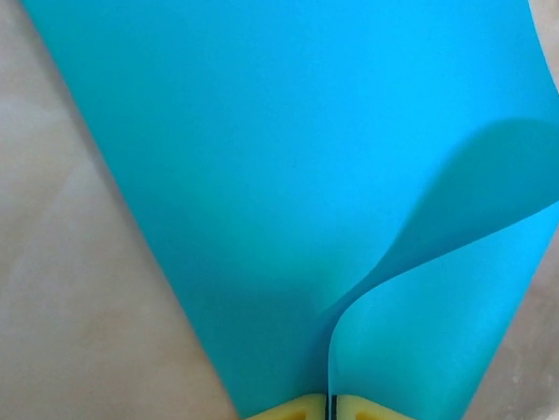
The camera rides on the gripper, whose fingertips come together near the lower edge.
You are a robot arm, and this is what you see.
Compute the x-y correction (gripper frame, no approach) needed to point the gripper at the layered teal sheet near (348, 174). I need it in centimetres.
Right: 0.3 cm / up: 5.1 cm.
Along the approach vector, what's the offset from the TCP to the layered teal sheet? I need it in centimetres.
About 1.1 cm.
